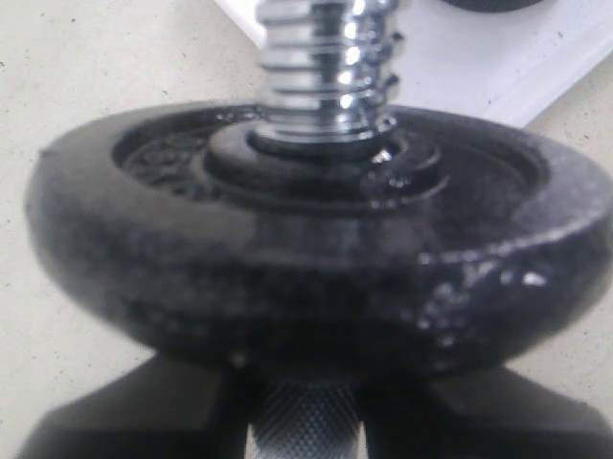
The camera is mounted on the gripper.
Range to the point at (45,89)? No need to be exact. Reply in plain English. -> The point at (45,89) lies at roughly 31 centimeters from the camera.
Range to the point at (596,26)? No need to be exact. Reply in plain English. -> The point at (596,26) lies at roughly 26 centimeters from the camera.
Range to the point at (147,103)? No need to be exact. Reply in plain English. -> The point at (147,103) lies at roughly 29 centimeters from the camera.
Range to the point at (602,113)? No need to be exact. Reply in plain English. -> The point at (602,113) lies at roughly 24 centimeters from the camera.
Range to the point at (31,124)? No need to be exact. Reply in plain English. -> The point at (31,124) lies at roughly 30 centimeters from the camera.
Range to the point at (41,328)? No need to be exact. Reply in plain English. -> The point at (41,328) lies at roughly 26 centimeters from the camera.
